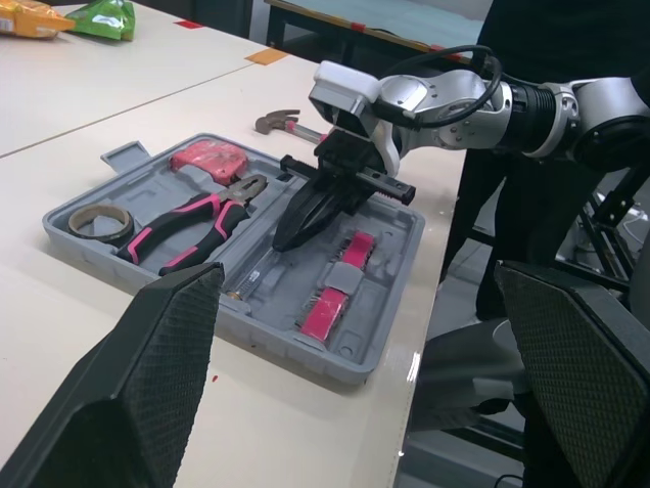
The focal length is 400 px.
point (271, 184) z distance from camera (centimeters) = 36.7
point (399, 398) depth estimate (centimeters) = 24.1
farther from lens, point (51, 271) or point (398, 255) = point (398, 255)
